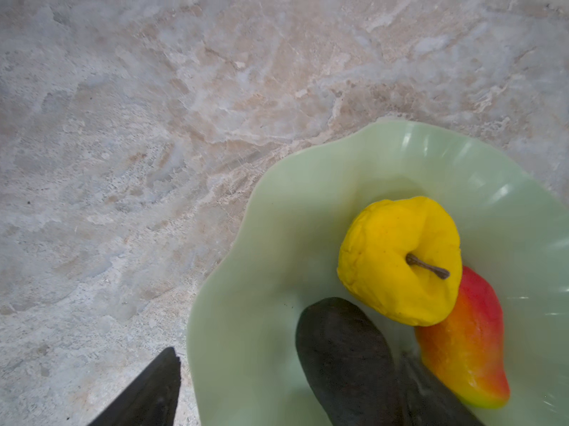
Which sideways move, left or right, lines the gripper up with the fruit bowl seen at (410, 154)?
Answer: right
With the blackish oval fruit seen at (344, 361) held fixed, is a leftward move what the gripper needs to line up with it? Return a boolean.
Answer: false
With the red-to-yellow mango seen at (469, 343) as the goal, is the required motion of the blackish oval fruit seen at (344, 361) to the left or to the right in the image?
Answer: right
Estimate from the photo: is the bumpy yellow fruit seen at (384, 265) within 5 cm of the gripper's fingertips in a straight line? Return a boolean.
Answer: false
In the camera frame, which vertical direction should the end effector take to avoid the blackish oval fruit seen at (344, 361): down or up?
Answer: up
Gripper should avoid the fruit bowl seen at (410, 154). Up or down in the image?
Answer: down
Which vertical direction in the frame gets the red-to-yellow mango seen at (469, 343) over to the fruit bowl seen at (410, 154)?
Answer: up
